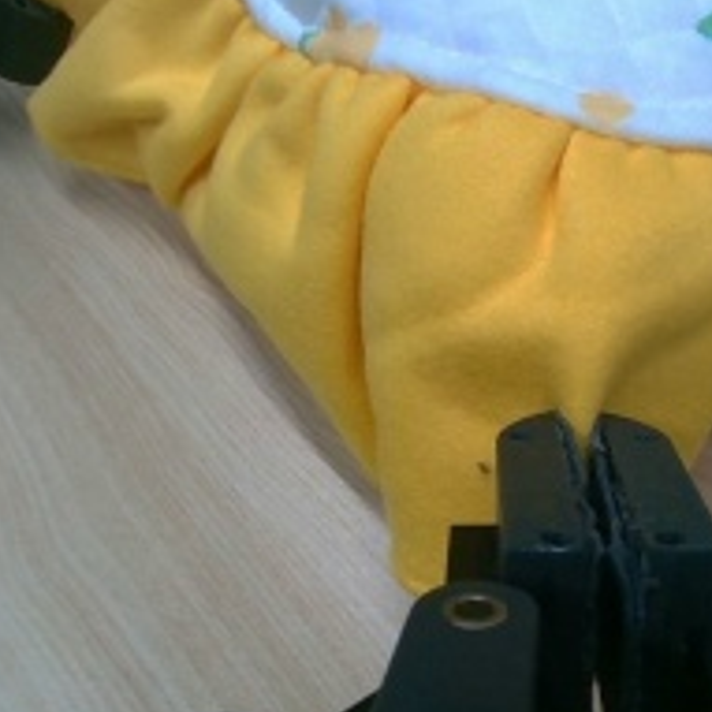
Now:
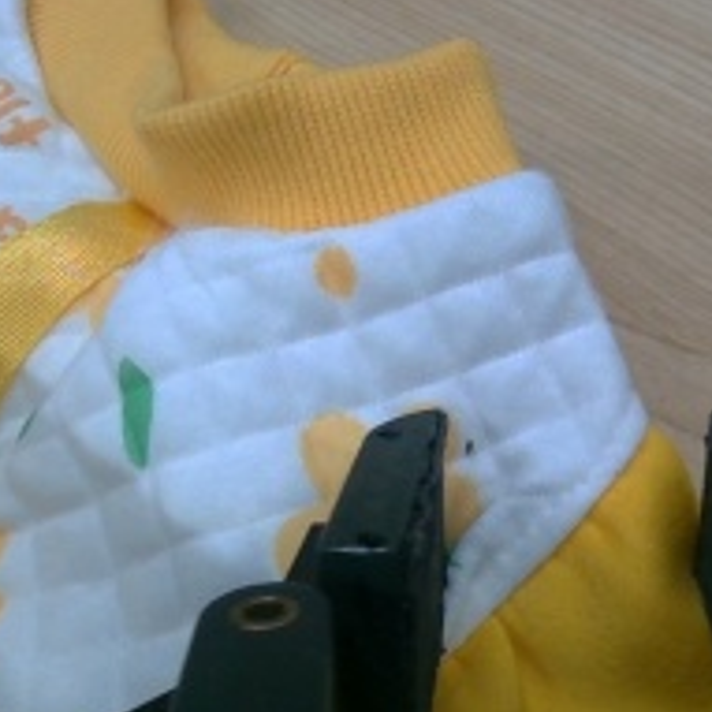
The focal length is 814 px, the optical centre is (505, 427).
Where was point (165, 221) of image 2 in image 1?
hidden
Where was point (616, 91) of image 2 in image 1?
out of view
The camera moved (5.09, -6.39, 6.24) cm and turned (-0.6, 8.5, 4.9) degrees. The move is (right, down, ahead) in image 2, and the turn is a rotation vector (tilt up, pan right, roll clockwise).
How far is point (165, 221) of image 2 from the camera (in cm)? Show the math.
Match in image 1: hidden, so can't triangulate
Estimated depth: about 11.6 cm
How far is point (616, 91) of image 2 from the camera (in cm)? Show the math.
Match in image 1: out of view, so can't triangulate
Estimated depth: about 16.0 cm
